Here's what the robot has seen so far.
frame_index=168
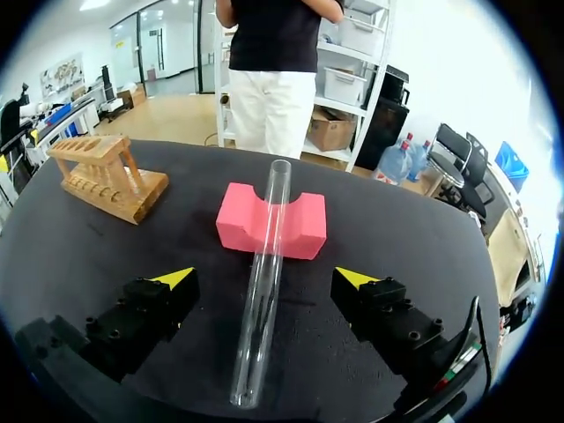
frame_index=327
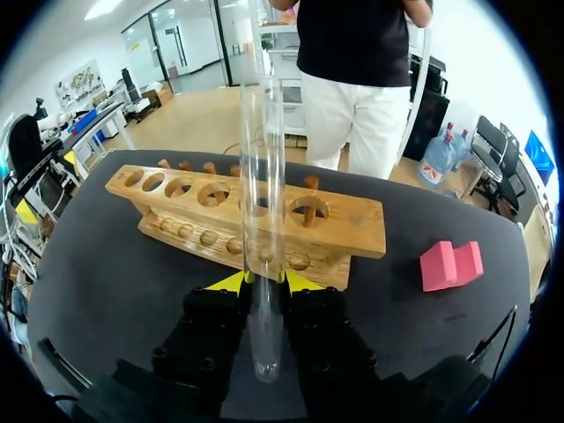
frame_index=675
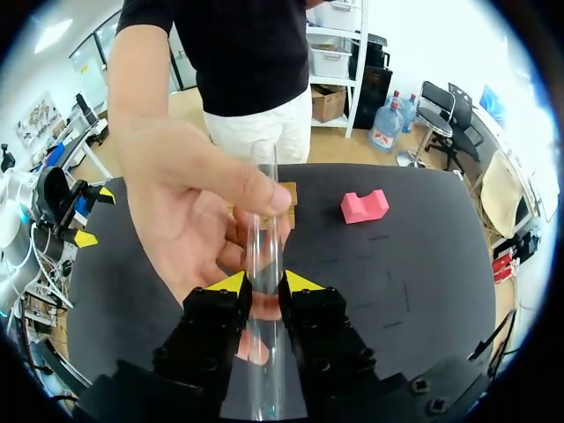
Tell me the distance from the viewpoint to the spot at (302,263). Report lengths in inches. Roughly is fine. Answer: 11 inches
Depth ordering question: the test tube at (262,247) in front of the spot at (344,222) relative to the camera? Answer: yes
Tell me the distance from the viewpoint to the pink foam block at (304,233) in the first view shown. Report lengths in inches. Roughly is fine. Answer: 5 inches
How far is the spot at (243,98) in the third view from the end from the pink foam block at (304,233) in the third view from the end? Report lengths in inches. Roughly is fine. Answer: 28 inches
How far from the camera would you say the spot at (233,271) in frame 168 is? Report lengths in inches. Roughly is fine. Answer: 6 inches
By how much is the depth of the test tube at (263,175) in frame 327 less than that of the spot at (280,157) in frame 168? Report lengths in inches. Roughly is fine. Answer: 6 inches
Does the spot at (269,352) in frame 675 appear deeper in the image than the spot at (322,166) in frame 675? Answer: no
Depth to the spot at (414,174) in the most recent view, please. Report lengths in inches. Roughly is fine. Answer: 15 inches
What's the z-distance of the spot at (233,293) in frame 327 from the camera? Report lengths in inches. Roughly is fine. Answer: 3 inches
